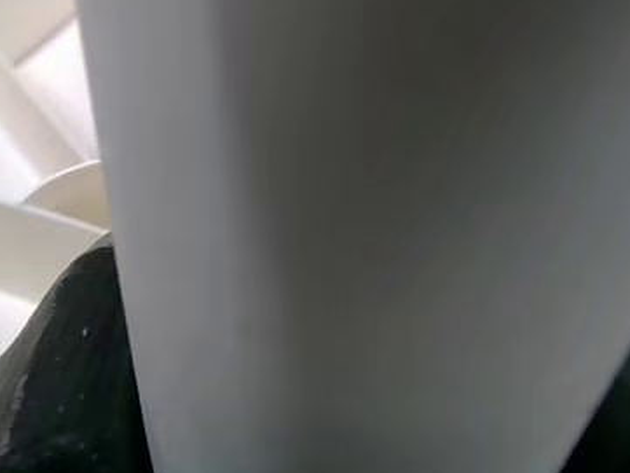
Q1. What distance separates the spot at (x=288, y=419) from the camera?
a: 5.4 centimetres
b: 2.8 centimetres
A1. a

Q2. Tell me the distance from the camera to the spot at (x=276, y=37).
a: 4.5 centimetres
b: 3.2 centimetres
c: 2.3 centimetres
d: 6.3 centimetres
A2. a

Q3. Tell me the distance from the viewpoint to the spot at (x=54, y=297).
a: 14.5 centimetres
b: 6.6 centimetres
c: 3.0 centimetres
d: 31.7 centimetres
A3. b

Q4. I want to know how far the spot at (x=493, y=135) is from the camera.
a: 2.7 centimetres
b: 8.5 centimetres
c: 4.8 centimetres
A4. c

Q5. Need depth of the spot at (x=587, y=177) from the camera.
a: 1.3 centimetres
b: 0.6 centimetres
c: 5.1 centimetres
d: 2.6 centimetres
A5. c

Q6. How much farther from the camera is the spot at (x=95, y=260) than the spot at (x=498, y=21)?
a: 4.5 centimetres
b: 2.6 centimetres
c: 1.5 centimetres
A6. b

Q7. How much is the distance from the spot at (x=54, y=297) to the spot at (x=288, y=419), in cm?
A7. 2.7 centimetres

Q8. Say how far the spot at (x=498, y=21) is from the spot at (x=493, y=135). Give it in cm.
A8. 0.8 centimetres

